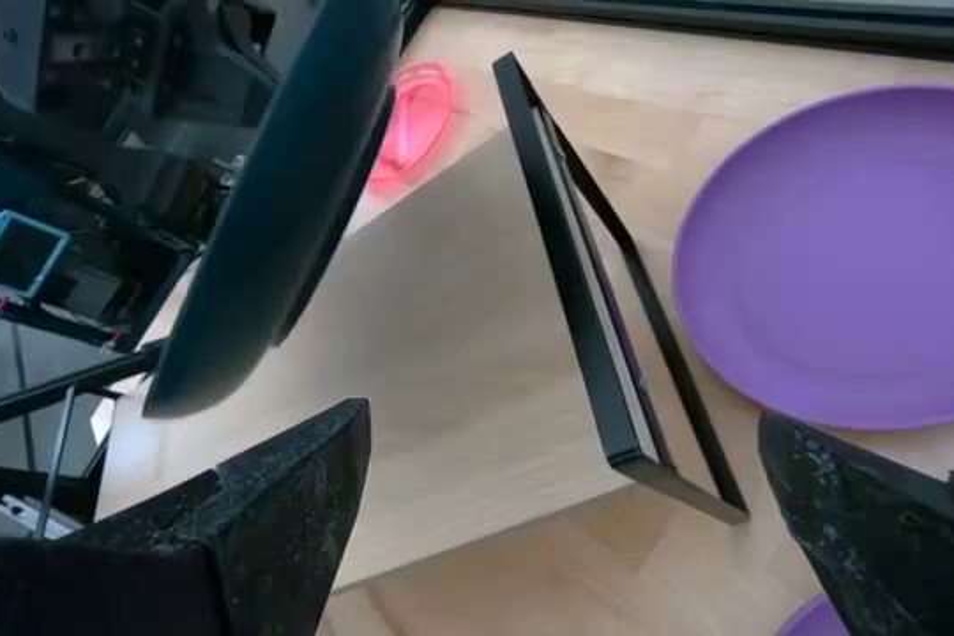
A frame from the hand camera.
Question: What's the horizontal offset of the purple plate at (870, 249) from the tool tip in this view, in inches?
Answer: My estimate is 7.4 in right.

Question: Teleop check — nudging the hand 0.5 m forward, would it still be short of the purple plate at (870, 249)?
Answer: No

